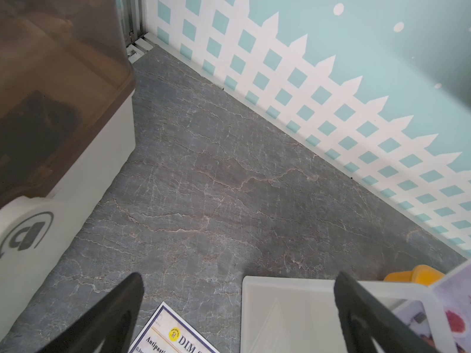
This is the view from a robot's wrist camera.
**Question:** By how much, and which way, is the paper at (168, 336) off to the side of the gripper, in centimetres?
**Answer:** 8.4 cm left

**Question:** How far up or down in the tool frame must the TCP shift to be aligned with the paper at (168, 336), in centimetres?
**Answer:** 18.8 cm down

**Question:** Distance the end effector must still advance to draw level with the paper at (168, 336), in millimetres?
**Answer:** 68 mm

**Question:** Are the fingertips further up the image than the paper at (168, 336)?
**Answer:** yes

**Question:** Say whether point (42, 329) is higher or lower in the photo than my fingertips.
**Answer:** lower

